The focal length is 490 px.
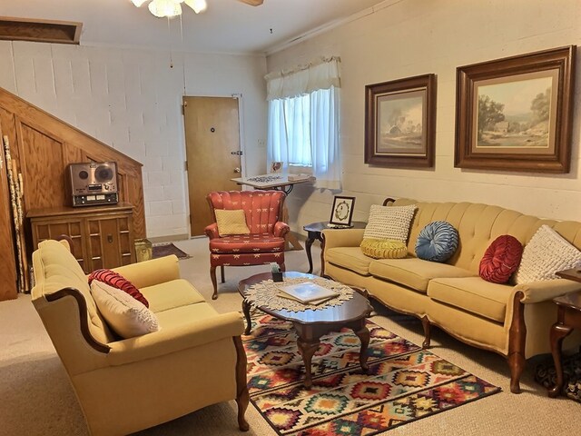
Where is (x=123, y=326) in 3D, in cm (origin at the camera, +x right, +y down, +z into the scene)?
(-72, 47, 208)

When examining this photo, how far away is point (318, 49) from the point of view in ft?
19.0

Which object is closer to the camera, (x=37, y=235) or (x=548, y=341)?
(x=548, y=341)

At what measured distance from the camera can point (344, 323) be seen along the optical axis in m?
2.64

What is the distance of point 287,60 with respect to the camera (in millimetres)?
6543

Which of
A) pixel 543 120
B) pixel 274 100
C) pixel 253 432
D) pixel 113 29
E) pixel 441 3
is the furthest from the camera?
pixel 274 100

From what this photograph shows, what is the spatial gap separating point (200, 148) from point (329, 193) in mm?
2105

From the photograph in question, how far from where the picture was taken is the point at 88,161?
5480 mm

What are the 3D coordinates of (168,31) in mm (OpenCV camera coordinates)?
(-1383, -2113, 5500)

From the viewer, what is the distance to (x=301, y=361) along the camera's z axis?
9.78 feet

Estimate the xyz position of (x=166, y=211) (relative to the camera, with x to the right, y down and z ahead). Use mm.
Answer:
(-1715, -94, 6719)

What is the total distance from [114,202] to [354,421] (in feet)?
12.3

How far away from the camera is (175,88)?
657 cm

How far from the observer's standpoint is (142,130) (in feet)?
21.1

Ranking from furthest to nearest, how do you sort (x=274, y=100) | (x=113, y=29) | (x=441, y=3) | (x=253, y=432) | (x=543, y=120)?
(x=274, y=100) → (x=113, y=29) → (x=441, y=3) → (x=543, y=120) → (x=253, y=432)

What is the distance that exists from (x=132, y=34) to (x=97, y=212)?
7.19ft

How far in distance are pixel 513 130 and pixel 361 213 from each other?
202cm

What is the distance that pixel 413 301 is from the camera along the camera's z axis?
329 centimetres

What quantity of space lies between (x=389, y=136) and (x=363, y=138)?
44cm

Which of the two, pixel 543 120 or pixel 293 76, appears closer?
pixel 543 120

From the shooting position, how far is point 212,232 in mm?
4535

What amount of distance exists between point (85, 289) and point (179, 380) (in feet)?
2.27
